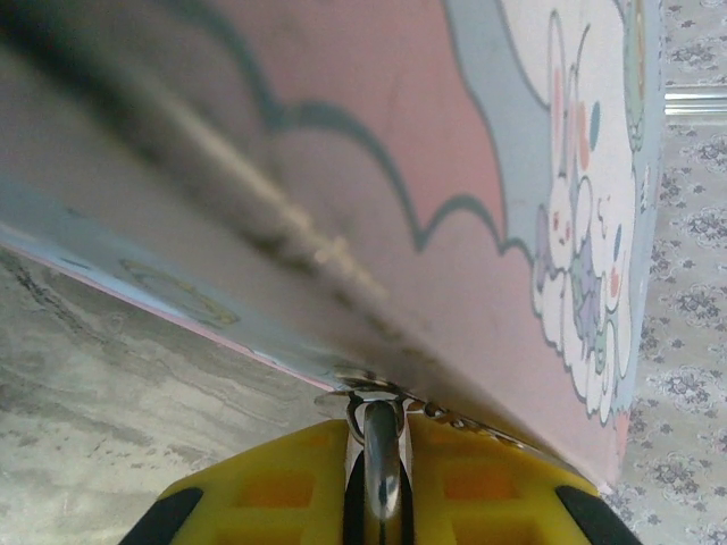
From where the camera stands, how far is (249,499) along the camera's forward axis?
6.5 centimetres

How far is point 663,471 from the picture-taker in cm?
57.6

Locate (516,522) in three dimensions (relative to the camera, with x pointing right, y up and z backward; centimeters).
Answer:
(1.9, -3.3, -5.8)

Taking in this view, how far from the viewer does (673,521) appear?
1.832 ft

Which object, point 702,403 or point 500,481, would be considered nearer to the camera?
point 500,481

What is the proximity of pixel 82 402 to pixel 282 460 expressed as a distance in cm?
5.0

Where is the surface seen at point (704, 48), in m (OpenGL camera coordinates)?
(0.440, 0.295, -0.578)

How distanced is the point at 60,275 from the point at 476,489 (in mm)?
84

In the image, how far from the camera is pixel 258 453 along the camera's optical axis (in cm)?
7.3

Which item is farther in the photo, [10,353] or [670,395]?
[670,395]

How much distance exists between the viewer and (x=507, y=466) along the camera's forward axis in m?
0.070

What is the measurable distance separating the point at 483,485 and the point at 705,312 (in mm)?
695

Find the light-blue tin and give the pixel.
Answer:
(454, 136)

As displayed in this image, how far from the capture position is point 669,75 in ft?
2.082

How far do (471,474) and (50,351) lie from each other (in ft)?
0.264

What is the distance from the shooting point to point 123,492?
0.340ft

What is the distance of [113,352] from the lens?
96 mm

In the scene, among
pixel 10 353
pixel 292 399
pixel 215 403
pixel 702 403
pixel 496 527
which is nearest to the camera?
pixel 496 527
